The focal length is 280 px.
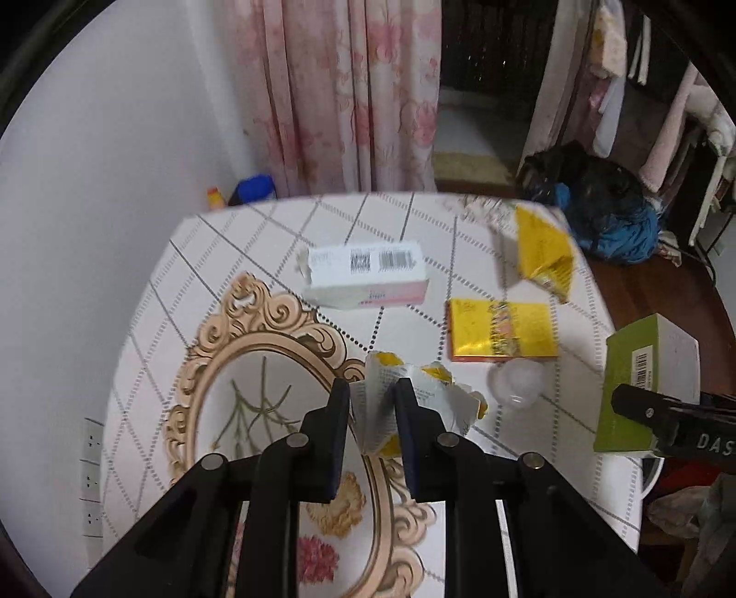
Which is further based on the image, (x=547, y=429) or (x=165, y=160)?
(x=165, y=160)

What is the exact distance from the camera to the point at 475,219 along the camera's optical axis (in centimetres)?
30.9

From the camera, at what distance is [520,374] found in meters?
0.210

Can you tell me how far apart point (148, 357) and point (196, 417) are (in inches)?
3.89

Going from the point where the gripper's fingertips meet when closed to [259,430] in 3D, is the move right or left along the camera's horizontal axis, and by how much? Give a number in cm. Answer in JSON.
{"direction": "left", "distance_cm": 8.6}

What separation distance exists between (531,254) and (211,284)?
32.4 cm

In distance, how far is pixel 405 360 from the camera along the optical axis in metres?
0.223

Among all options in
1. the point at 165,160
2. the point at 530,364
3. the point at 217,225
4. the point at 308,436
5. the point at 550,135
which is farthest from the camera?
the point at 550,135

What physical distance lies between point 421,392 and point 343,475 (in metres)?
0.098

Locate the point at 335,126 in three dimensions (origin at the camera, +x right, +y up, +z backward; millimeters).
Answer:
(-98, 528, -675)

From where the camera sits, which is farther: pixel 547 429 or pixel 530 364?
pixel 530 364

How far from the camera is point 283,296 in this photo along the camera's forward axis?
0.260 meters

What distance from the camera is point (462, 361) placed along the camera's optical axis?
0.218 m

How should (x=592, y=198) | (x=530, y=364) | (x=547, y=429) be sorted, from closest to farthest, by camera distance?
(x=547, y=429) < (x=530, y=364) < (x=592, y=198)

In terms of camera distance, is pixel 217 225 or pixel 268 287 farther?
pixel 217 225

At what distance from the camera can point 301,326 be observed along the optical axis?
24.3 cm

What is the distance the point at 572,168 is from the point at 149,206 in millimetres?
1334

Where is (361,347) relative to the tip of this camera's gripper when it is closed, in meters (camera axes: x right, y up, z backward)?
(-0.007, 0.006, -0.101)

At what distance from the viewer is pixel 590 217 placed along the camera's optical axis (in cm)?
68.5

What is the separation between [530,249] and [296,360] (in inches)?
9.06

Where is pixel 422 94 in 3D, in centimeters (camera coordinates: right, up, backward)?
(15.4, 64.2, -64.2)

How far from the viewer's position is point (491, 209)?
12.59 inches

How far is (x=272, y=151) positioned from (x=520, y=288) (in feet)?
2.516

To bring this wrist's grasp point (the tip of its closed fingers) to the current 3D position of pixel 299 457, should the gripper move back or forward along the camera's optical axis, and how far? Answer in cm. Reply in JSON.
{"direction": "back", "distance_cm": 6.3}

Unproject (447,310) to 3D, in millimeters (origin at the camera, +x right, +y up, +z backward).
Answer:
(69, 1, -246)

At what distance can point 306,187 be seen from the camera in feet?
2.745

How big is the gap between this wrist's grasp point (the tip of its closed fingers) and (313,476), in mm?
70
